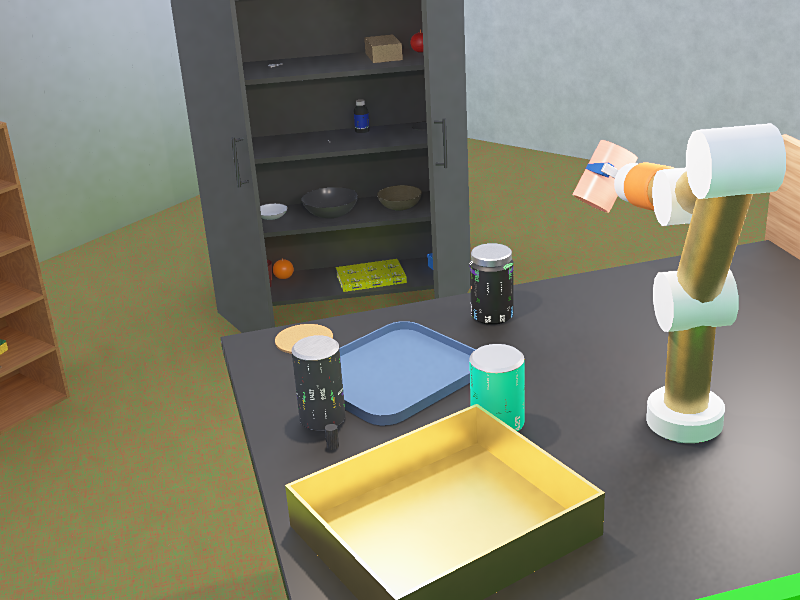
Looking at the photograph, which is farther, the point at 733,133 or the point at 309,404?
the point at 309,404

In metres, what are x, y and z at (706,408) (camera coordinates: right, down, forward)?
(0.412, 0.146, 1.387)

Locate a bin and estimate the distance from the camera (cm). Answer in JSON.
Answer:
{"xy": [445, 511], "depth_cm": 127.5}

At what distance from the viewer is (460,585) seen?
43.65 inches

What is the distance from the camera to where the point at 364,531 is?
4.099 feet

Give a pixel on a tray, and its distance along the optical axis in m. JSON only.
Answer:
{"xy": [401, 371], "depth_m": 1.582}

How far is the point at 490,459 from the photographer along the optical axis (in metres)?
1.366

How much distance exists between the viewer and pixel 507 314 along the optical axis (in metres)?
1.701

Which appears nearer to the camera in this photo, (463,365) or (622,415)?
(622,415)

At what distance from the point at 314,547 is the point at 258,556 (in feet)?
4.126

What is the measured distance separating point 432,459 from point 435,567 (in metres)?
0.203

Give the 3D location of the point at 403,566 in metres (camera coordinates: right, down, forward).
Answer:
(0.004, 0.307, 1.190)

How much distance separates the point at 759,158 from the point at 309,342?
2.096 ft

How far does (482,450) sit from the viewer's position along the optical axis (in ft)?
4.546

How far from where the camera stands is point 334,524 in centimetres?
126.4

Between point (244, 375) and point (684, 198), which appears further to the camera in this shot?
point (244, 375)

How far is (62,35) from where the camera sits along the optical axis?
152.46 inches

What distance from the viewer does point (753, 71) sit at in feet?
13.507

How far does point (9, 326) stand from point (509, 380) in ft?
7.310
